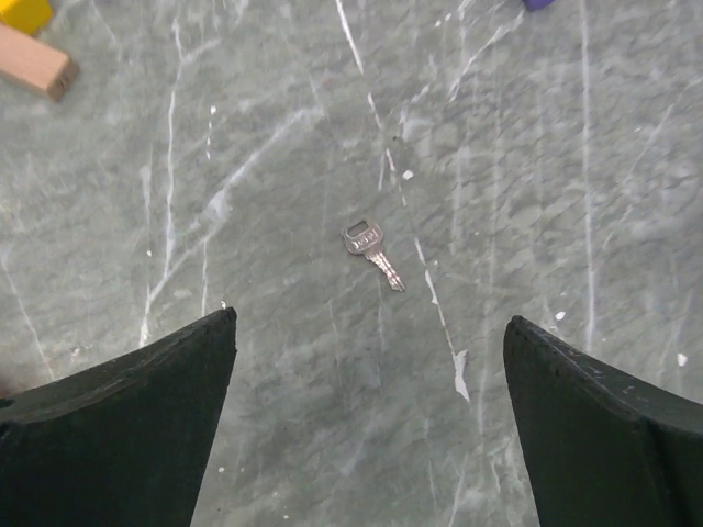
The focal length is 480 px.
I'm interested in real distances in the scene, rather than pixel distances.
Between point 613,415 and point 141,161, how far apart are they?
0.917ft

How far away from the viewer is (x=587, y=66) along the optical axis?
0.36 m

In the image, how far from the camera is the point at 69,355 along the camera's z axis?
0.849 ft

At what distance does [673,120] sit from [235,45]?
1.134 ft

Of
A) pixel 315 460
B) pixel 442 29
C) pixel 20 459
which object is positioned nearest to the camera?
pixel 20 459

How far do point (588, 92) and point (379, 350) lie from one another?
26.1 centimetres

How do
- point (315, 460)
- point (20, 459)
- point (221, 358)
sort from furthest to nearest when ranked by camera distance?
point (315, 460), point (221, 358), point (20, 459)

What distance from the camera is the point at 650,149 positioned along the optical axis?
359mm

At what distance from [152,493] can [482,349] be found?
9.30 inches

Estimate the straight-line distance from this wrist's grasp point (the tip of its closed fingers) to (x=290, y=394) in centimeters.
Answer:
14.4

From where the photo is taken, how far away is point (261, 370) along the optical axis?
27.5 centimetres

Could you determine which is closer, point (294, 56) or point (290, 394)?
point (290, 394)

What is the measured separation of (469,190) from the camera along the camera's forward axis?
32.1 cm

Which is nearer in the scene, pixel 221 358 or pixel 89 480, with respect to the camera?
pixel 89 480

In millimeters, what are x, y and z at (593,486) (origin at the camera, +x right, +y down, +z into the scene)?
(43, 40, 80)

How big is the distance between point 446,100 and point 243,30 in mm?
142

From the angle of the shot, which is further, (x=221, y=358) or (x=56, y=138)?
(x=56, y=138)

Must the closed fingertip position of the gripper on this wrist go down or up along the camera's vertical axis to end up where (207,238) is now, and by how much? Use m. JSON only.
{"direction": "up", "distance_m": 0.033}

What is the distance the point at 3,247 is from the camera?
262mm

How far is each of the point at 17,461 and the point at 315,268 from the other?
0.23m

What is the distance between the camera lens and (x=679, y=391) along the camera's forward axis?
325 millimetres

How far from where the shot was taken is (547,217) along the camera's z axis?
329 millimetres

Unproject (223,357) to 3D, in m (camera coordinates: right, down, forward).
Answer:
(-0.037, 0.028, 0.142)

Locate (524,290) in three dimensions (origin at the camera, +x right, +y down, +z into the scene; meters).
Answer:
(0.118, 0.018, 0.315)

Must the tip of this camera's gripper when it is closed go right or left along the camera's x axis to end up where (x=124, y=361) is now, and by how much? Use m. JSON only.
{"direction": "left", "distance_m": 0.055}

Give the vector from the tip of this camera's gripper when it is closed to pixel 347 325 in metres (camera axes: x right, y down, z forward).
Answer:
(-0.008, 0.019, 0.139)

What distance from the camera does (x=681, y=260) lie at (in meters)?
0.35
